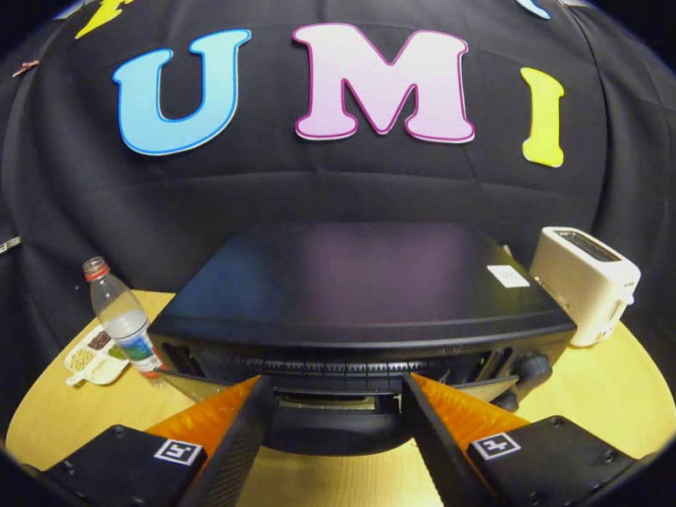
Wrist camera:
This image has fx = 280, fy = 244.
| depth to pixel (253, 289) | 23.0 centimeters. |
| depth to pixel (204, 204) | 53.7 centimeters. |
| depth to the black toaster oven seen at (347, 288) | 22.7 centimeters. |
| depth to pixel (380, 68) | 42.1 centimeters. |
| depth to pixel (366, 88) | 44.2 centimeters. |
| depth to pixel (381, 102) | 45.3 centimeters. |
